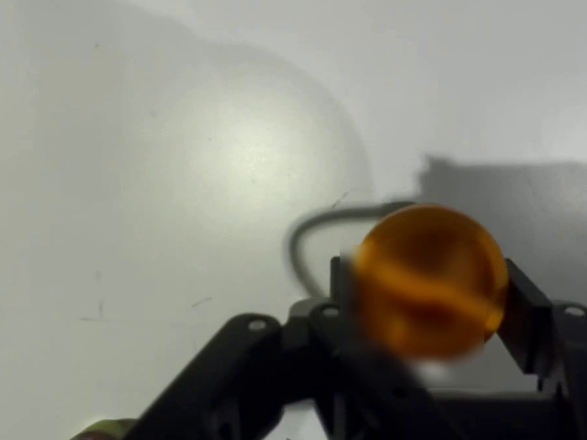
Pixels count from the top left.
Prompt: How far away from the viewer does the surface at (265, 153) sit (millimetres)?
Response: 223 mm

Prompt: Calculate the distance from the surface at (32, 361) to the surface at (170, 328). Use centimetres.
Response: 7.6 cm

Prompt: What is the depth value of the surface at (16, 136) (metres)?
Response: 0.245 m

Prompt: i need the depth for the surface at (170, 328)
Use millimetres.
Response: 240 mm

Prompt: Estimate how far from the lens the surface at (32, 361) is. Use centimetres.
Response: 25.5 cm

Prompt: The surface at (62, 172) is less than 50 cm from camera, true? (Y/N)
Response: Y

